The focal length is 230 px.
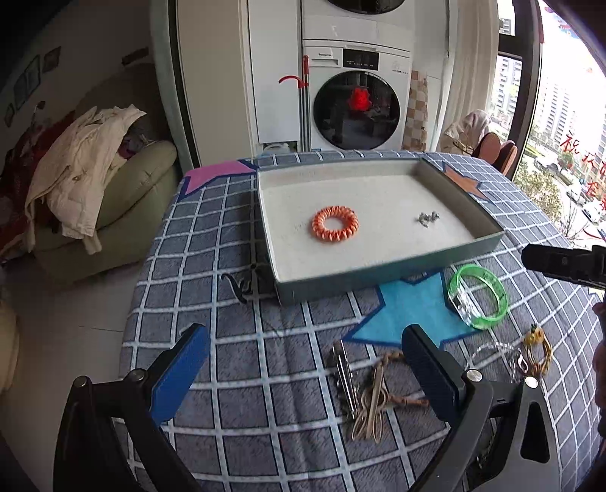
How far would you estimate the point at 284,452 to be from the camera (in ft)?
0.396

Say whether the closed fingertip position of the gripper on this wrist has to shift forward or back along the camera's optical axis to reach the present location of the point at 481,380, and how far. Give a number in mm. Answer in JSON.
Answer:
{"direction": "back", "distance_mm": 73}

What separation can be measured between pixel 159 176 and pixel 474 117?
4.586ft

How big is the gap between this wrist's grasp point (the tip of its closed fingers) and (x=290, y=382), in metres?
0.065

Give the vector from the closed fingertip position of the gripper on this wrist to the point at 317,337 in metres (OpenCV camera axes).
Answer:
(0.010, 0.029, 0.053)

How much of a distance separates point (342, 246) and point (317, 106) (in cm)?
111.6

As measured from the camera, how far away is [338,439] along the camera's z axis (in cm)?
12.6

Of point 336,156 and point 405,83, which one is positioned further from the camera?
point 405,83

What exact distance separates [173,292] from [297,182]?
9.21 inches

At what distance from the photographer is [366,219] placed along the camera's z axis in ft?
0.921

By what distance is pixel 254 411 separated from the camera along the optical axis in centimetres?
14.3

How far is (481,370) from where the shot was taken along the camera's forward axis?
145mm

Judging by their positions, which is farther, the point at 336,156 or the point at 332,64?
the point at 332,64

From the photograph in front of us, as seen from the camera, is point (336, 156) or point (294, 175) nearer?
point (294, 175)

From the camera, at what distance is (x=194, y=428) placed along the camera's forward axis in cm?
13.0

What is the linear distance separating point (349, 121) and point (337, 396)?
130.1cm

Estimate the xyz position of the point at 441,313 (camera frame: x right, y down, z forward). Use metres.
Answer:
(0.129, 0.052, 0.191)

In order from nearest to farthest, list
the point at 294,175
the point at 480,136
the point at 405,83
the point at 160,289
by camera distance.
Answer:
the point at 160,289
the point at 294,175
the point at 480,136
the point at 405,83

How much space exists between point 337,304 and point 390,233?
117mm

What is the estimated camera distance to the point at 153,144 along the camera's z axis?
2.585ft

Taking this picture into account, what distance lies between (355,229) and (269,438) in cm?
22.2

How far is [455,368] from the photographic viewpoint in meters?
0.067

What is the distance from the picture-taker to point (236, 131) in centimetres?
86.8

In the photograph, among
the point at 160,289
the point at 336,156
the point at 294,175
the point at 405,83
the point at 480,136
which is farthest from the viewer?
the point at 405,83

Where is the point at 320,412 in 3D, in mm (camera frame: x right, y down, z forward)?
(11, 110, 141)

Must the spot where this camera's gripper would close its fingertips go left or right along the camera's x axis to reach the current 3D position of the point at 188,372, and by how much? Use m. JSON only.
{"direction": "left", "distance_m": 0.047}

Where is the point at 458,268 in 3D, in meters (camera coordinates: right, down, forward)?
(0.176, 0.011, 0.227)
